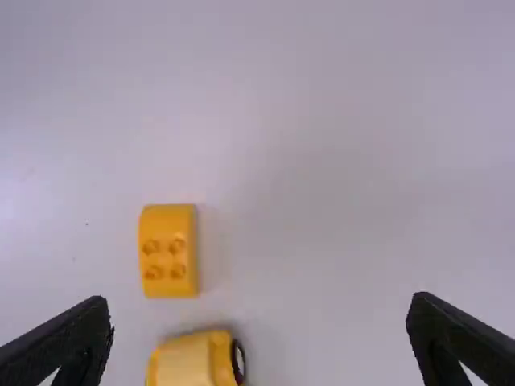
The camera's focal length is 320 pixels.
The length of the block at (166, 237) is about 5.7 cm.
